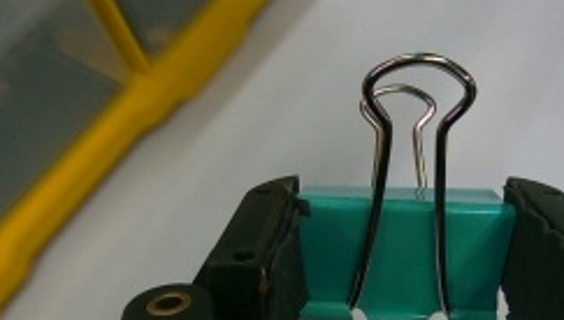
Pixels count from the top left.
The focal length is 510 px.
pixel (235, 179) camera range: 25 cm
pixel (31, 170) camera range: 23 cm
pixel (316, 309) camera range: 9 cm
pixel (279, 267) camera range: 8 cm
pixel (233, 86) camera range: 29 cm
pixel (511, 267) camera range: 9 cm
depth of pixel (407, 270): 9 cm
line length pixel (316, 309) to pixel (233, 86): 20 cm
